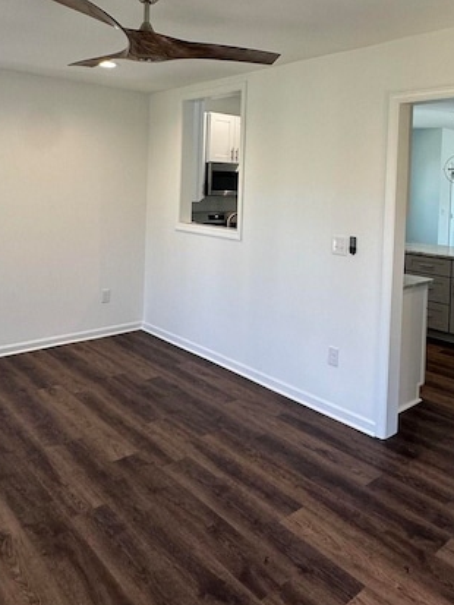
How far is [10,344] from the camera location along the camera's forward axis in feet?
16.0

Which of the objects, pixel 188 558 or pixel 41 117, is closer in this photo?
pixel 188 558

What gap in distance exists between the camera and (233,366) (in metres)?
4.59

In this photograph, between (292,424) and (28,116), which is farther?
(28,116)

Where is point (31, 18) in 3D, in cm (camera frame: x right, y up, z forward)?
(-113, 165, 275)

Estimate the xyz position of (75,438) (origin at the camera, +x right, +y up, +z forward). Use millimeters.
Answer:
(-915, -780, 3461)

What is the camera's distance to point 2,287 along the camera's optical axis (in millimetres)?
4711

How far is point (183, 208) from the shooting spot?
501 centimetres

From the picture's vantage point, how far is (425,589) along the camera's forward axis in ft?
7.50

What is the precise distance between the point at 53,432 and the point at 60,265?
1.93 meters

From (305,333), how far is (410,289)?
834 millimetres

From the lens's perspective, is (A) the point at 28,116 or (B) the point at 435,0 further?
(A) the point at 28,116

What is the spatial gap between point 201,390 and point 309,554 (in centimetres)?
184

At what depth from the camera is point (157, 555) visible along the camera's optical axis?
8.15 ft

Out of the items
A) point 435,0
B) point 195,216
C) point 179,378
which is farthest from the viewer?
point 195,216

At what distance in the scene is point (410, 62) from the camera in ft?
9.25

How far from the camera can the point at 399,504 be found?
2816mm

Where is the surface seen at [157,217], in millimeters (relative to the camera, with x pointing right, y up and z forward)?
(-711, 928, 5296)

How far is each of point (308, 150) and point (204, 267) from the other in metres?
1.62

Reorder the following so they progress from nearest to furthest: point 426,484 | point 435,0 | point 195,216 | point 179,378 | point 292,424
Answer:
point 435,0 < point 426,484 < point 292,424 < point 179,378 < point 195,216

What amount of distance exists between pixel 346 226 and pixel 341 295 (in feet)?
1.58

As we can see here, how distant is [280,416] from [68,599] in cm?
184

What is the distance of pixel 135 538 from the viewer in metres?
2.60
